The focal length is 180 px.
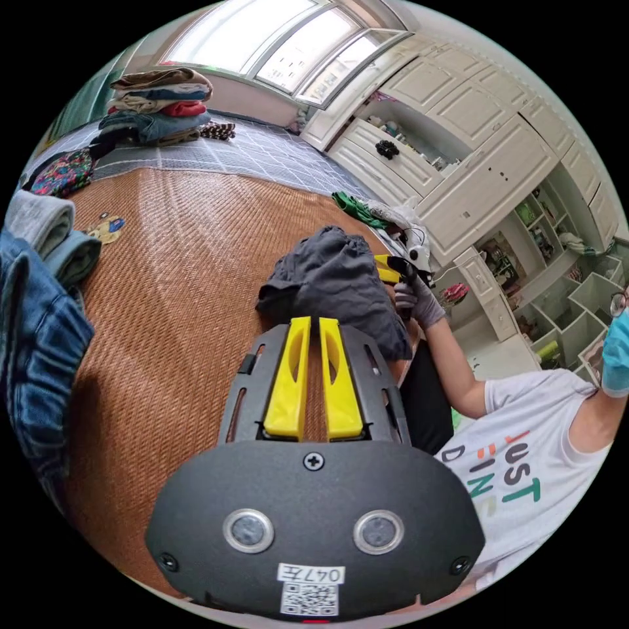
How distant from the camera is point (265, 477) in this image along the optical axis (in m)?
0.041

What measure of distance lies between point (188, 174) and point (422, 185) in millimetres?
1824

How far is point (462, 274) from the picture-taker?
1316 mm

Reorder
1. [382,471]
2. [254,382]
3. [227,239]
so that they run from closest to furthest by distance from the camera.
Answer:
[382,471], [254,382], [227,239]

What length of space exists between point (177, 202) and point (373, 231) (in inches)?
39.04

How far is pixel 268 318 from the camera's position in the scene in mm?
270

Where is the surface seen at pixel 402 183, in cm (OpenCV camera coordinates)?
(82.5, -129.2, 135.9)

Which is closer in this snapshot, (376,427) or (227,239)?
(376,427)

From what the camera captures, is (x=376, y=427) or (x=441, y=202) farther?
(x=441, y=202)

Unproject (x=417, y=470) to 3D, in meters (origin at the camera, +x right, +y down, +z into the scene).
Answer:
(0.032, 0.048, 0.041)

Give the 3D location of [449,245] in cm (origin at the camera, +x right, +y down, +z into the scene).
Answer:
(121.5, -67.0, 134.5)

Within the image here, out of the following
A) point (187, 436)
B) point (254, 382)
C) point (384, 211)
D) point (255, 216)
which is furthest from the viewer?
point (384, 211)

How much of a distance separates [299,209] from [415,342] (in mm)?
591

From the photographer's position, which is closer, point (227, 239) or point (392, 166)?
point (227, 239)

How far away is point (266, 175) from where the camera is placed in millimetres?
619

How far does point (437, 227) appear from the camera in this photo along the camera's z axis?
4.419ft

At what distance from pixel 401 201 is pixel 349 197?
0.880 meters

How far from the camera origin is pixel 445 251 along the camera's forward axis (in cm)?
138.6

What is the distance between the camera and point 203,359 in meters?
0.185

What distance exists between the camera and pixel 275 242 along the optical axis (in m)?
0.395

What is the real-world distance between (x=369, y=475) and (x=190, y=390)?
19.0cm

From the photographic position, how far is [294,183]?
73.9 cm

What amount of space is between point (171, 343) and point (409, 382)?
0.529 metres
